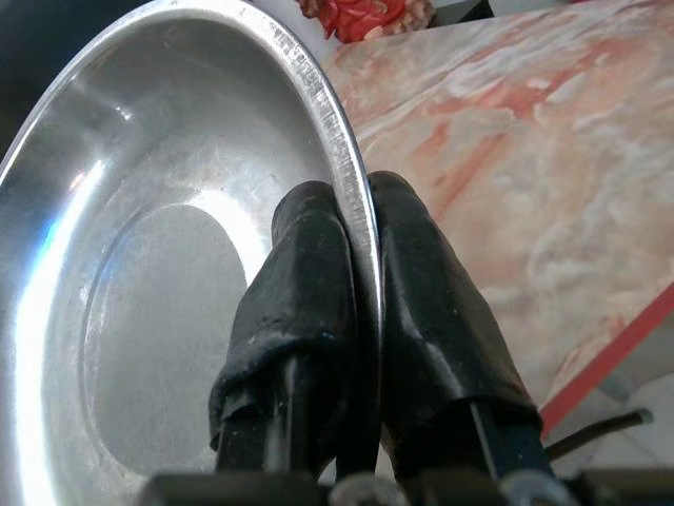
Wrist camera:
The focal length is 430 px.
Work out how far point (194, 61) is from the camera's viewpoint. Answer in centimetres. Around 12.8 centimetres
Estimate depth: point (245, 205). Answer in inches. Around 5.2 inches
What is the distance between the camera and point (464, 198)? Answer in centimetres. Around 32.8 centimetres
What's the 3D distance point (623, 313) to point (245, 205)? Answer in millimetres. Around 190 millimetres
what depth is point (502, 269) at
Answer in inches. Around 10.4 inches
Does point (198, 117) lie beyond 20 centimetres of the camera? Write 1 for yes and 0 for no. 0
